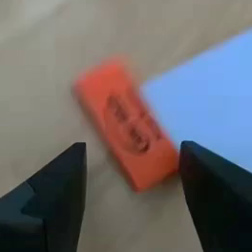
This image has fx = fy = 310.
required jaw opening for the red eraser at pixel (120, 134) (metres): 0.021
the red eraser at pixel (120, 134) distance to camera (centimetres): 11.5
